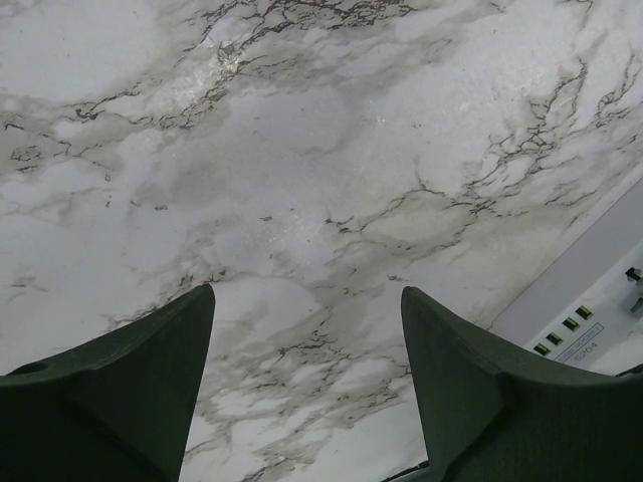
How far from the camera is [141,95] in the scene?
179mm

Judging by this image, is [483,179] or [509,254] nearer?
[483,179]

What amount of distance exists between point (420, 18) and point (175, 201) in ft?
0.479

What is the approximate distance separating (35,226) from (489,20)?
24.4 centimetres

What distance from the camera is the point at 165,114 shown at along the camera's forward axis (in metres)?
0.183

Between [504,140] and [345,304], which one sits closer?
[504,140]

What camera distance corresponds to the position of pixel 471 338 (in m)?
0.094

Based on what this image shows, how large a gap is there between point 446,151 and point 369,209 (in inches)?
1.96

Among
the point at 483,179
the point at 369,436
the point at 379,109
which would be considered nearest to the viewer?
the point at 379,109

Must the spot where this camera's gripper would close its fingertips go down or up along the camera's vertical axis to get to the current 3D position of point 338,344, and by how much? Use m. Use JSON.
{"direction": "down", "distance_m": 0.044}

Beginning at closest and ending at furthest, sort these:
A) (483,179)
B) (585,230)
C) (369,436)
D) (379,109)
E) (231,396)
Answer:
(379,109) < (483,179) < (585,230) < (231,396) < (369,436)

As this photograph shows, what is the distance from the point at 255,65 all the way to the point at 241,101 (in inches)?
0.68

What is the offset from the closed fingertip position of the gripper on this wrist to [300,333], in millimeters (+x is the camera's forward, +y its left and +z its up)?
(96, 8, -36)

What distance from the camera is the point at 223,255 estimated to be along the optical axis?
217mm

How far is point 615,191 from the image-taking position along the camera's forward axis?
0.222 m

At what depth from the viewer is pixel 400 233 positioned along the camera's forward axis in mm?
221

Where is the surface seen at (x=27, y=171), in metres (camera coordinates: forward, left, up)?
(0.188, 0.144, 0.036)

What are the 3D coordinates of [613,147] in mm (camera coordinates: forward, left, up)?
(210, -156, 53)

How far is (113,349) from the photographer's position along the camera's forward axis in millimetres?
86

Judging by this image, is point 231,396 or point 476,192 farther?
point 231,396

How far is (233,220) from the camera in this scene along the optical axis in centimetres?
20.9

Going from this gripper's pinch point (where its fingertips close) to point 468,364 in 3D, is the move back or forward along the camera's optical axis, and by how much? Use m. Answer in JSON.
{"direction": "back", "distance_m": 0.067}

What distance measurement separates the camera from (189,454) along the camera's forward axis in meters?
0.283

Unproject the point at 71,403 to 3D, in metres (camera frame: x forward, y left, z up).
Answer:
(0.065, 0.042, -0.026)

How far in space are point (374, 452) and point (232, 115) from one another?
262 millimetres

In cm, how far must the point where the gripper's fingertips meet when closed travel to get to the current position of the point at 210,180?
8.8

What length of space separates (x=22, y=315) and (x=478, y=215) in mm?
265
